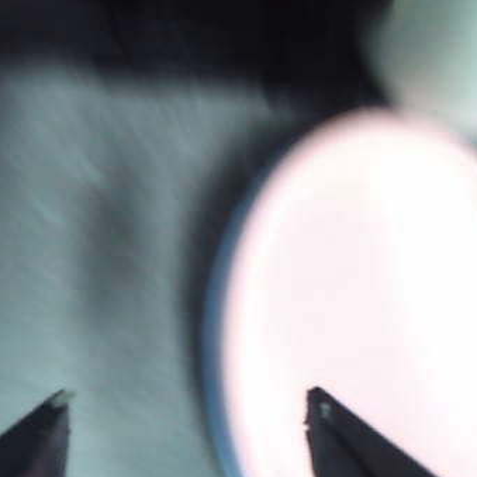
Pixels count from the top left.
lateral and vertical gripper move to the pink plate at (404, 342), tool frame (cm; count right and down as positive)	[+9.5, +6.5]
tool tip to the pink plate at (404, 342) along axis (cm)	15.0
